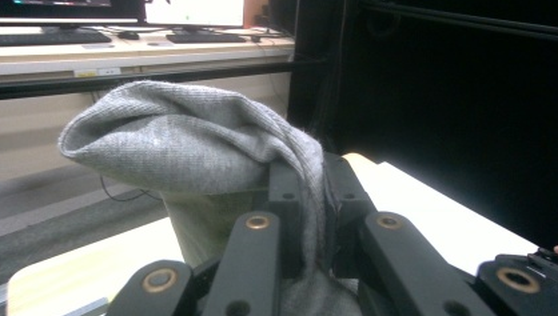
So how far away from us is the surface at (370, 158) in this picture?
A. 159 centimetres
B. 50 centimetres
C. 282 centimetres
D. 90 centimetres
A.
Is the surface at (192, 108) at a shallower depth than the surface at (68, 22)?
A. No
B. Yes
B.
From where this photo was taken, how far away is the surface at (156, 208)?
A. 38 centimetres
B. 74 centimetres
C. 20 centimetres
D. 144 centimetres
D.
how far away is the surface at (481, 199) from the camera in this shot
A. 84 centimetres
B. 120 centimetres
B.
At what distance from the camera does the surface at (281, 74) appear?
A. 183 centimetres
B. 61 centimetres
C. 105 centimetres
A.
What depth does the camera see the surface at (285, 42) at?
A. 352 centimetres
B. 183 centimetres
B.
